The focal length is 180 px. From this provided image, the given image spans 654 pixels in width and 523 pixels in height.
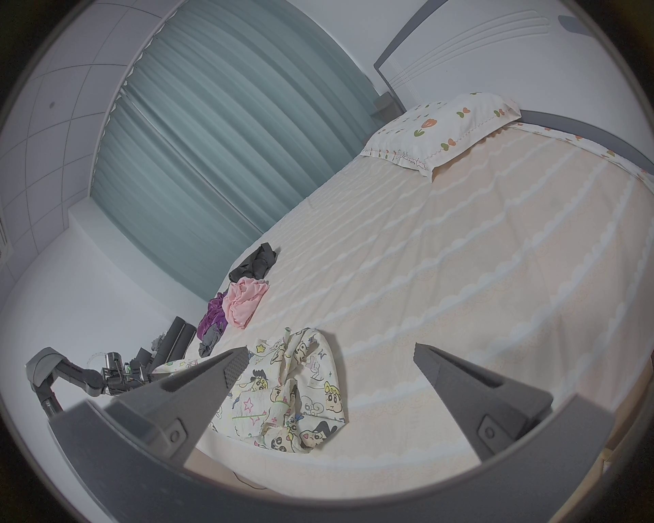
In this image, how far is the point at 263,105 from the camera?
1.076 metres

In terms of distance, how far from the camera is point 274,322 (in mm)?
439

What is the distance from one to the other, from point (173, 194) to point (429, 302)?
227.5cm

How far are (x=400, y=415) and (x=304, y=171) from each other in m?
1.639

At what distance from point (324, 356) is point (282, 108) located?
1.655 metres

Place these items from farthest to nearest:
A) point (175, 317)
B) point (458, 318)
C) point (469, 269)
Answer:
point (175, 317) → point (469, 269) → point (458, 318)

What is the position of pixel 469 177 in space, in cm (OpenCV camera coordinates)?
(30.3, -17.9, 28.9)

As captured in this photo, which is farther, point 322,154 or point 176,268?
point 176,268

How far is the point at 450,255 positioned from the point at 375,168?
1.967 ft

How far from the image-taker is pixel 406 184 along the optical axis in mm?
441

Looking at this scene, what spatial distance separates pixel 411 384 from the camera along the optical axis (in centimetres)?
16.2

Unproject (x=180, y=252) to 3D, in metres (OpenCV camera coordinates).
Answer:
(-1.861, -0.125, 1.843)

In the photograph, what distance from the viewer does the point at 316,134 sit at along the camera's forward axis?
125.9 cm

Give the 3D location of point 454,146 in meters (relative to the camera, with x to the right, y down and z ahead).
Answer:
(0.323, -0.291, 0.333)

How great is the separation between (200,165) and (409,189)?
1817 mm

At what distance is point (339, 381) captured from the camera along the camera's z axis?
0.223 m

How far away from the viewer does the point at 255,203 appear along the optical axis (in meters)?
1.586

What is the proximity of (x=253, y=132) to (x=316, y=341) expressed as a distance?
1640 millimetres

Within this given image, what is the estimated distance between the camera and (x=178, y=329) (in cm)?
187.5

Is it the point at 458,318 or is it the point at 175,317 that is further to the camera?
the point at 175,317

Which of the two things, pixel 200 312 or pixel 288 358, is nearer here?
pixel 288 358

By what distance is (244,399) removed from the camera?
0.268 meters

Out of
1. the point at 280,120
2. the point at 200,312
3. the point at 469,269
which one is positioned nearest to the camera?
the point at 469,269
